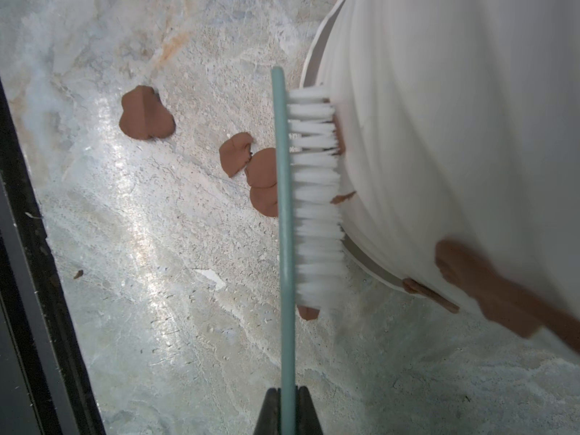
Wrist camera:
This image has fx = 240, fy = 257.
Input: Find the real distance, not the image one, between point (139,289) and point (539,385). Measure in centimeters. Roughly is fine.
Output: 36 cm
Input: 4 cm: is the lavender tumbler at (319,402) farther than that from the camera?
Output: not in frame
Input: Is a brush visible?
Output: yes
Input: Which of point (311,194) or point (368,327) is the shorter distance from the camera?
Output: point (311,194)
